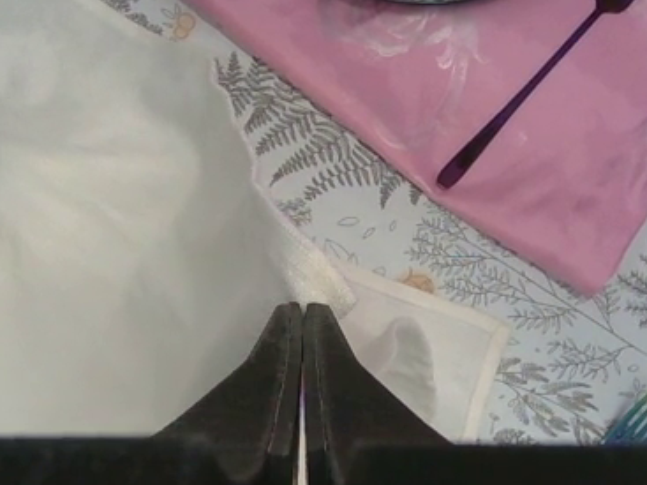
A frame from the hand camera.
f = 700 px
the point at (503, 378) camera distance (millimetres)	405
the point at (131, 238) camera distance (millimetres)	387
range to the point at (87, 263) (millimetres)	391
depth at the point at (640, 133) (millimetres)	418
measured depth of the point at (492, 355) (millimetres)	406
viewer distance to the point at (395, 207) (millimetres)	412
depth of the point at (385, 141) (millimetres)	409
